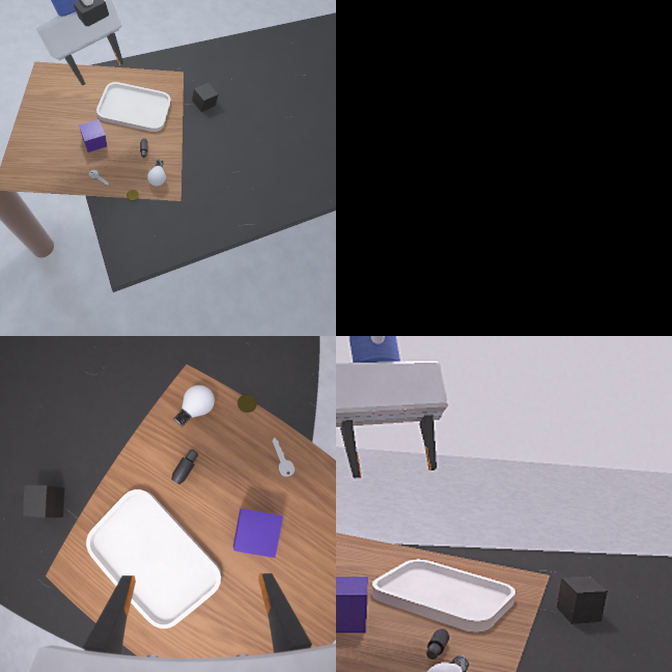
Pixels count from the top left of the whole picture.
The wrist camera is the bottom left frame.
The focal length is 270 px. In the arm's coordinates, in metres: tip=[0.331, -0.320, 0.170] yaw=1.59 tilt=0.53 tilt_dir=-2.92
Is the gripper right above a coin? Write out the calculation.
Coin: pixel (247, 403)
Going straight down, the gripper lands at: (212, 544)
Error right in the image: about 0.050 m
Error up in the image: about 0.177 m
Image right, in the arm's axes = (cos(yaw), sin(yaw)) = (cos(1.59), sin(1.59)) = (-0.019, 1.000)
Image up, in the arm's axes = (-sin(yaw), cos(yaw)) = (-1.000, -0.019)
Move = error right * image right + error up * image up = 0.050 * (-0.019, 1.000) + 0.177 * (-1.000, -0.019) = (-0.178, 0.047) m
Goal = tip + move = (0.331, -0.320) + (-0.178, 0.047) = (0.153, -0.273) m
Distance to move = sqrt((-0.178)^2 + 0.047^2) = 0.184 m
Lined up (within 0.02 m)? 0.184 >= 0.02, so no
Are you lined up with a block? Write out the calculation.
Block: pixel (258, 533)
Going straight down, the gripper lands at: (212, 544)
Error right in the image: about 0.050 m
Error up in the image: about 0.017 m
Image right, in the arm's axes = (cos(yaw), sin(yaw)) = (cos(1.59), sin(1.59)) = (-0.019, 1.000)
Image up, in the arm's axes = (-sin(yaw), cos(yaw)) = (-1.000, -0.019)
Move = error right * image right + error up * image up = 0.050 * (-0.019, 1.000) + 0.017 * (-1.000, -0.019) = (-0.018, 0.050) m
Goal = tip + move = (0.331, -0.320) + (-0.018, 0.050) = (0.313, -0.270) m
Distance to move = sqrt((-0.018)^2 + 0.050^2) = 0.053 m
Lined up (within 0.02 m)? 0.053 >= 0.02, so no
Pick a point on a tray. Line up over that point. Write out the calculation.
Tray: pixel (153, 559)
Going straight down, the gripper lands at: (212, 544)
Error right in the image: about -0.073 m
Error up in the image: about -0.018 m
Image right, in the arm's axes = (cos(yaw), sin(yaw)) = (cos(1.59), sin(1.59)) = (-0.019, 1.000)
Image up, in the arm's axes = (-sin(yaw), cos(yaw)) = (-1.000, -0.019)
Move = error right * image right + error up * image up = -0.073 * (-0.019, 1.000) + (-0.018) * (-1.000, -0.019) = (0.019, -0.073) m
Goal = tip + move = (0.331, -0.320) + (0.019, -0.073) = (0.350, -0.393) m
Distance to move = sqrt(0.019^2 + (-0.073)^2) = 0.075 m
Already lined up (within 0.02 m)? 0.075 >= 0.02, so no
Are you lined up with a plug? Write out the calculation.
Plug: pixel (184, 467)
Going straight down, the gripper lands at: (212, 544)
Error right in the image: about -0.030 m
Error up in the image: about 0.094 m
Image right, in the arm's axes = (cos(yaw), sin(yaw)) = (cos(1.59), sin(1.59)) = (-0.019, 1.000)
Image up, in the arm's axes = (-sin(yaw), cos(yaw)) = (-1.000, -0.019)
Move = error right * image right + error up * image up = -0.030 * (-0.019, 1.000) + 0.094 * (-1.000, -0.019) = (-0.093, -0.032) m
Goal = tip + move = (0.331, -0.320) + (-0.093, -0.032) = (0.238, -0.352) m
Distance to move = sqrt((-0.093)^2 + (-0.032)^2) = 0.098 m
Lined up (within 0.02 m)? 0.098 >= 0.02, so no
